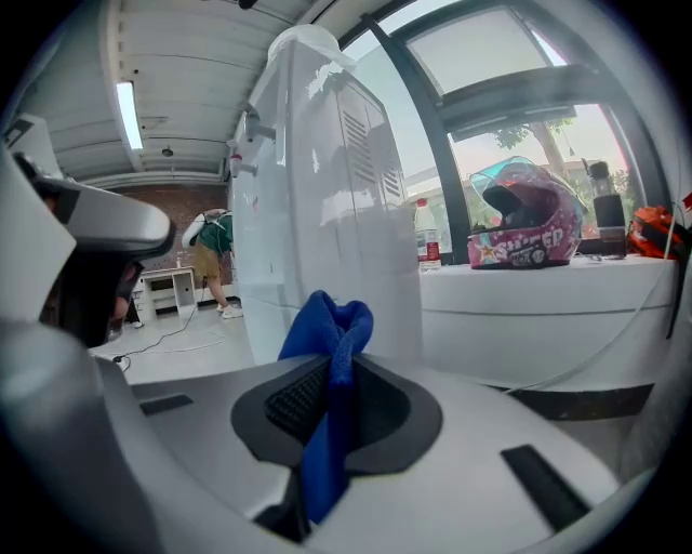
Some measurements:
(1) Tell me the depth offset from the spot at pixel <390, 387> to the spot at pixel <420, 180>.
Solution: The spot at pixel <420, 180> is farther from the camera than the spot at pixel <390, 387> by 60.4 cm.
(2) please estimate depth for the spot at pixel <205, 316>
Solution: The spot at pixel <205, 316> has a depth from the camera of 172.8 cm.
(3) Please report the distance between the lens and the spot at pixel <212, 206>.
Solution: Relative to the camera, the spot at pixel <212, 206> sits at a depth of 255.2 cm.
(4) please estimate depth for the spot at pixel <294, 299>
Solution: Relative to the camera, the spot at pixel <294, 299> sits at a depth of 14.2 cm.
